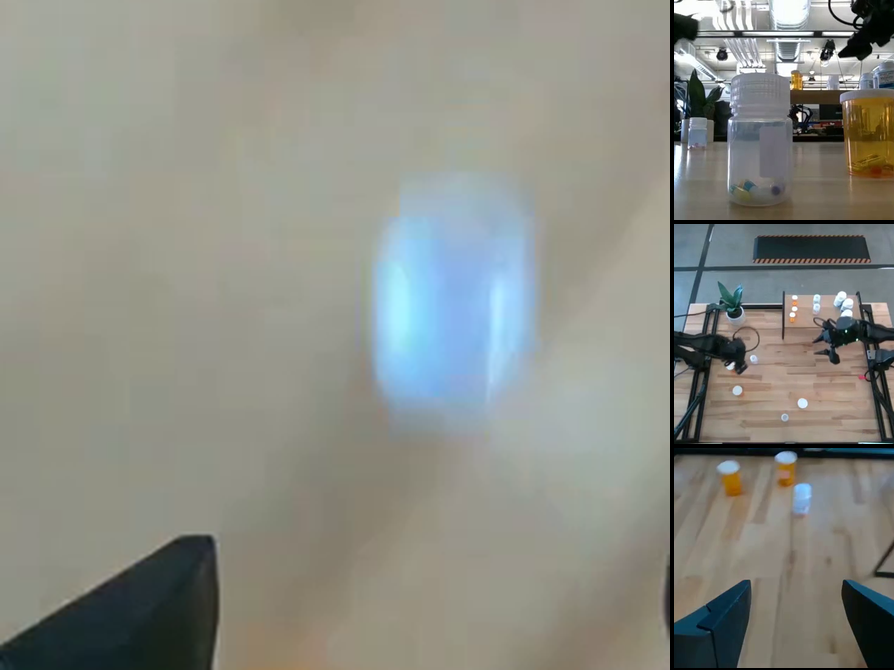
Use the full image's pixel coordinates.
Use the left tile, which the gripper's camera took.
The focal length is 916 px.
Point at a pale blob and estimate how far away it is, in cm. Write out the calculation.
Position in the image: (446, 328)
Endpoints: (454, 178), (454, 421)
Size in pixels = 421 - 178 = 243 px
Real size: about 6.3 cm
Depth = focal length * real size / size in pixels = 916 * 6.3 / 243 = 23.7 cm
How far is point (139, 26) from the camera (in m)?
0.237
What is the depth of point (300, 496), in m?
0.237
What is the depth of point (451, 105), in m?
0.238
